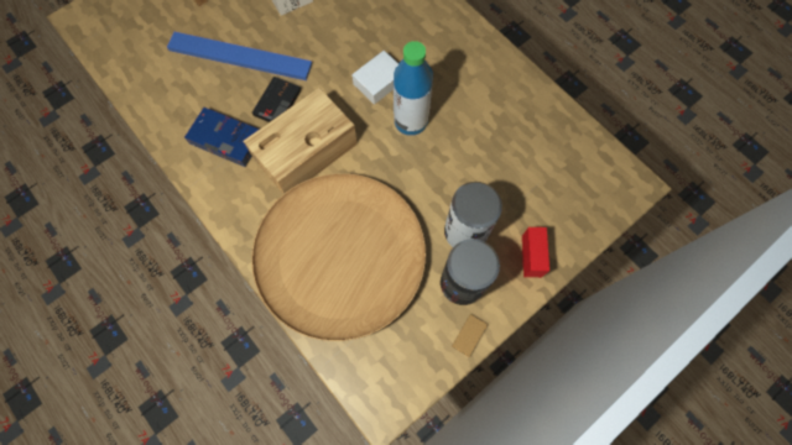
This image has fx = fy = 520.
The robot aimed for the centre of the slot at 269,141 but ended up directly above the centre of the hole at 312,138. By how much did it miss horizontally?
6.4 cm
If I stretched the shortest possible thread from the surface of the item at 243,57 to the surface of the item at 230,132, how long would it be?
10.1 cm
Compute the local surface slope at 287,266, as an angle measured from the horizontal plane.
0 deg
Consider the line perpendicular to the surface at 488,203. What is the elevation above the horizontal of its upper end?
90 deg
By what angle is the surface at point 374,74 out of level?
0 deg
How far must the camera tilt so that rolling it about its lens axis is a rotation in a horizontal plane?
19 deg
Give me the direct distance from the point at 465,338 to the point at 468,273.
13.3 cm
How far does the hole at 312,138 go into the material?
2.0 cm
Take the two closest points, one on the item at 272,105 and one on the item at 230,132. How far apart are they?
2.6 cm
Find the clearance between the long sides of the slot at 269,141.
1.5 cm
